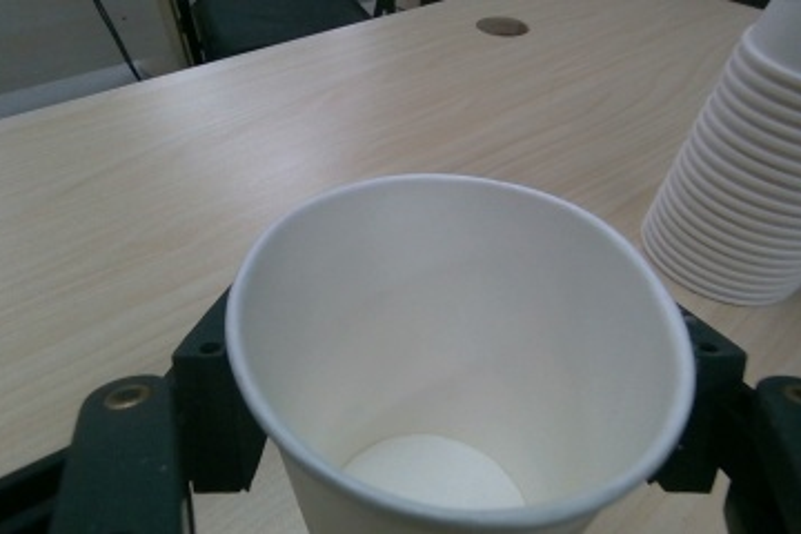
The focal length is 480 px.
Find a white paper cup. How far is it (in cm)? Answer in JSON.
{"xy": [459, 343], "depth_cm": 10.7}
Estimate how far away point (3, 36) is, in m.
1.105
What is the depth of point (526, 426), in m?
0.104
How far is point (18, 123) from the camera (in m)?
0.322
